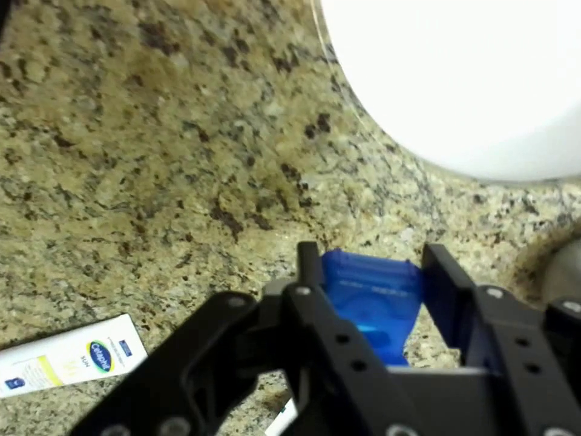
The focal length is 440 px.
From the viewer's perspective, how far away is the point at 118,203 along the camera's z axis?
0.34 metres

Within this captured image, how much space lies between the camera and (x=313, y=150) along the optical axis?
31.4cm

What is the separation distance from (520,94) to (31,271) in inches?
15.58

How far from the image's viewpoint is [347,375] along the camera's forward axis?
8.5cm

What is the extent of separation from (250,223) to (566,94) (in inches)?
9.40

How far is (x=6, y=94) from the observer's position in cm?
30.6

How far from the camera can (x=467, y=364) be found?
0.13 m

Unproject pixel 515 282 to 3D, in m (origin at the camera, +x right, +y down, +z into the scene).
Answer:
(0.180, 0.052, 0.354)

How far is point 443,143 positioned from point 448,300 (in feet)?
0.65

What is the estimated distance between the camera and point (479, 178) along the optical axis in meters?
0.32

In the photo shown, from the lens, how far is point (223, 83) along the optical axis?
0.977 feet

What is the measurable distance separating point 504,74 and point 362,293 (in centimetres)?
22.7

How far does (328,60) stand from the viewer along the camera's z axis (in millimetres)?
290

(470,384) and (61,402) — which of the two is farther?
(61,402)

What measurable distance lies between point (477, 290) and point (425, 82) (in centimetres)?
20.8

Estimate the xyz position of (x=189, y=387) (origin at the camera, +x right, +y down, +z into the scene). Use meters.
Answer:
(-0.020, 0.034, 0.089)

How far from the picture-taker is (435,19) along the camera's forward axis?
0.939 feet

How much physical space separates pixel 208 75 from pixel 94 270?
0.18 metres

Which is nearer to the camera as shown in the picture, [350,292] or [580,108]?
[350,292]

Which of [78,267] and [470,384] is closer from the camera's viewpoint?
[470,384]

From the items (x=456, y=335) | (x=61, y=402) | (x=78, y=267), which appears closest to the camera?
(x=456, y=335)

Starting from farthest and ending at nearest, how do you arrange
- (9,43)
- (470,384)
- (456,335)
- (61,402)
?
(61,402), (9,43), (456,335), (470,384)

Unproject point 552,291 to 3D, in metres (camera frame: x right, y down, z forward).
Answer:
(0.190, 0.053, 0.319)
